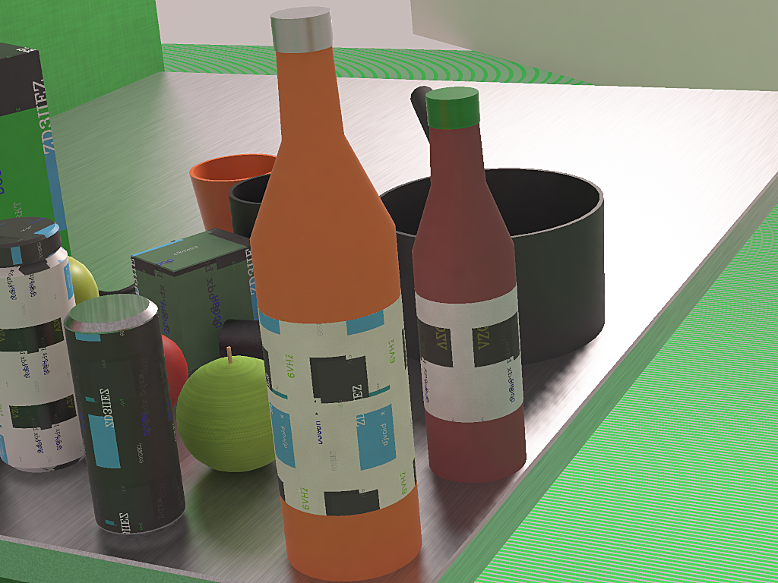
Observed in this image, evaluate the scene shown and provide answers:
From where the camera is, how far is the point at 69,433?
3.357 feet

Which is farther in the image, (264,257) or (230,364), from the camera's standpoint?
(230,364)

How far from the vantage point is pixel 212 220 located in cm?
133.6

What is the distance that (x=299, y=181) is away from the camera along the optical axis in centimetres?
81.2

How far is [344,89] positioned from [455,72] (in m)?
3.682

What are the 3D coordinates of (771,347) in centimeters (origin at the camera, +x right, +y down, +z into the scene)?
(74.4, 10.9, 315.9)

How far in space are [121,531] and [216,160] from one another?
50.7 centimetres

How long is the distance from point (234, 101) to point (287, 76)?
1146 millimetres

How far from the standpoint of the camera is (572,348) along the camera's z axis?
114.2 cm

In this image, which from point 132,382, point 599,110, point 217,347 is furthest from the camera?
point 599,110

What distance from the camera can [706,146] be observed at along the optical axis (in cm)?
159.3

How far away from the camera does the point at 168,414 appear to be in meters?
0.930

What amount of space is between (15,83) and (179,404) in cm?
39.5

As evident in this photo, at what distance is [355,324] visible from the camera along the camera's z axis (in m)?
0.824

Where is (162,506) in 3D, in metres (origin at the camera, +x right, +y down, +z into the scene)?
(-0.130, 0.124, 0.936)

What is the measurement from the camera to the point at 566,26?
209.67 inches

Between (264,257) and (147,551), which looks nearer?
(264,257)
